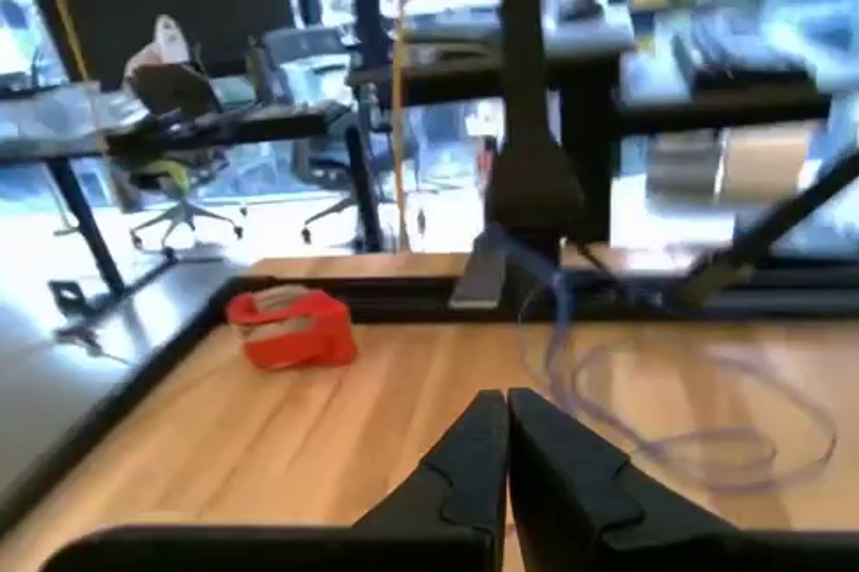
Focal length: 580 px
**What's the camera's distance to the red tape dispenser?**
21.7 inches

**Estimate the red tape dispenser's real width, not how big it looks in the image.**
4.4 inches

